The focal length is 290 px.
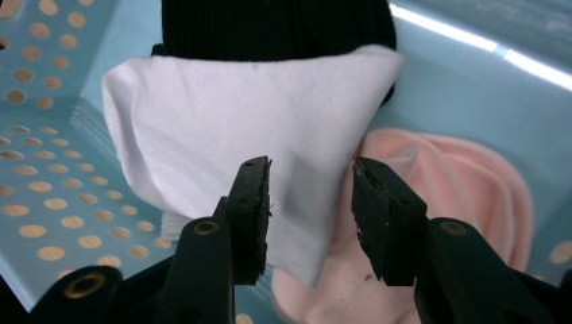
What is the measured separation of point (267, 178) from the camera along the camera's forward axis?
0.10m

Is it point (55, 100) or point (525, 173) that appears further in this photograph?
point (55, 100)

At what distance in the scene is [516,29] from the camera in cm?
11.8

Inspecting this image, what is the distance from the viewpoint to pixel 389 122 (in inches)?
5.40

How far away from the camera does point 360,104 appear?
87mm

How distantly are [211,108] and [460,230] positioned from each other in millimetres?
96

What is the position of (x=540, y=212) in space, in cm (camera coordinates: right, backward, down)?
(10.1, -11.6, 2.0)

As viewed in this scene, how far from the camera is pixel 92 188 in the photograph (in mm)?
167

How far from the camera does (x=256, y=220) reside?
74 mm

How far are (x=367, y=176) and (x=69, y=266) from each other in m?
0.12

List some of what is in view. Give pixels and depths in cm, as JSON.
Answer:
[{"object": "black sock", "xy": [275, 27], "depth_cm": 13.8}, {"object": "white sock", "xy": [236, 114], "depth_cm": 11.2}, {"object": "pink sock", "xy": [447, 177], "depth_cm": 12.1}]

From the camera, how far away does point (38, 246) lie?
0.391ft

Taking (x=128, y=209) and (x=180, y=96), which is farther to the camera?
(x=128, y=209)

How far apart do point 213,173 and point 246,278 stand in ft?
0.21

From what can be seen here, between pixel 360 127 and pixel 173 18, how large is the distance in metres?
0.12

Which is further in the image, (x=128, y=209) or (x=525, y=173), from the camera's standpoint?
(x=128, y=209)

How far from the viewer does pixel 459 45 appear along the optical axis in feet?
0.41

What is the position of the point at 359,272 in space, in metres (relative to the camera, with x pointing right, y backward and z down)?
(0.033, -0.132, 0.050)
